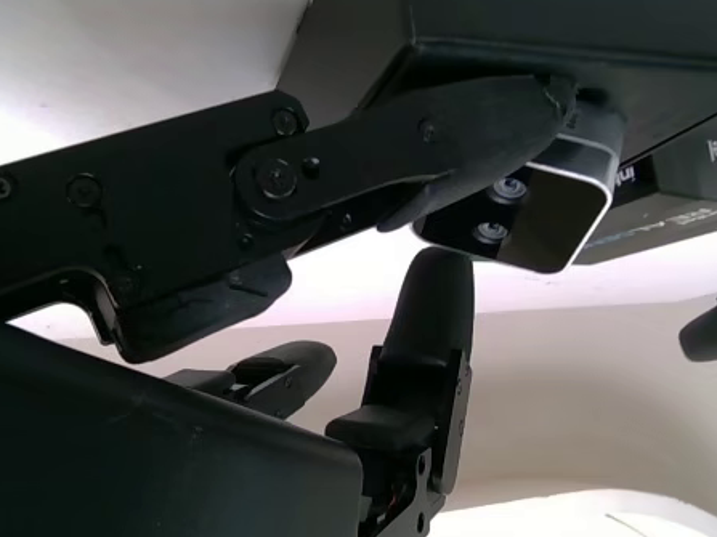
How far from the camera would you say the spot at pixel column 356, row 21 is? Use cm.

Around 12.3 centimeters.

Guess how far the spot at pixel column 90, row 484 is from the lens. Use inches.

Around 2.3 inches.

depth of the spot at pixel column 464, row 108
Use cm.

Around 10.3 centimeters.

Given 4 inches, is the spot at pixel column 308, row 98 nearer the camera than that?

No.

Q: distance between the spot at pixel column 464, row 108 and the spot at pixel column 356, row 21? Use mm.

Around 34 millimeters.

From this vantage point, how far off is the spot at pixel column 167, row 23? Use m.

Around 0.152 meters.

